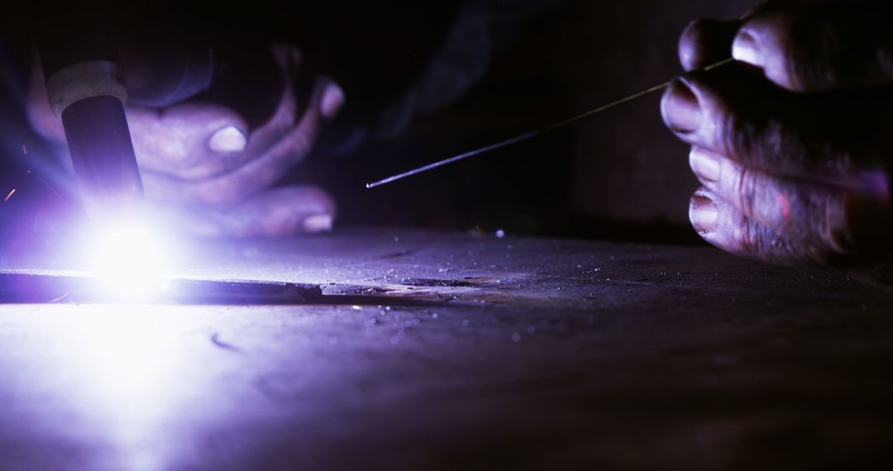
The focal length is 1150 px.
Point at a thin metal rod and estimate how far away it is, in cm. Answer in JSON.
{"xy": [537, 132], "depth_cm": 42.3}
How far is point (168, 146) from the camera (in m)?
0.59
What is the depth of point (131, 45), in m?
0.54
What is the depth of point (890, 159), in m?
0.36
